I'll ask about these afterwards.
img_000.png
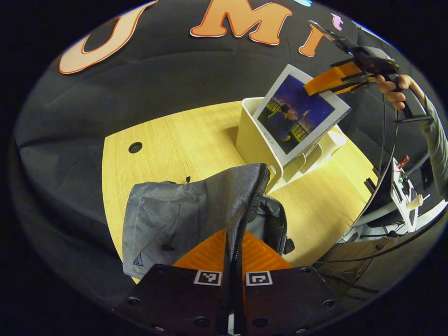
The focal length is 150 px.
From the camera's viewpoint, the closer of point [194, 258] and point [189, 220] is point [194, 258].
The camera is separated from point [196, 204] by 0.338 metres.
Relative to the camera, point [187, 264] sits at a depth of 0.073 metres.
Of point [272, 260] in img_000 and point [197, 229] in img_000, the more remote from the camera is point [197, 229] in img_000.
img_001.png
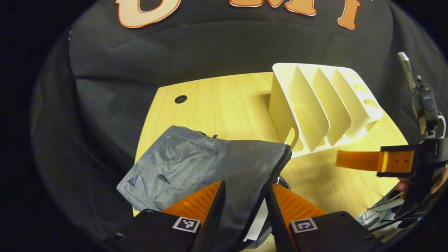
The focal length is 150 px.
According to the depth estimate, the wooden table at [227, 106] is 0.247 metres from the camera.
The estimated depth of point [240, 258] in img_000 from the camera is 0.083 metres.
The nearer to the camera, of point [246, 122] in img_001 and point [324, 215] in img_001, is point [324, 215] in img_001.
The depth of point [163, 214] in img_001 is 0.073 metres.
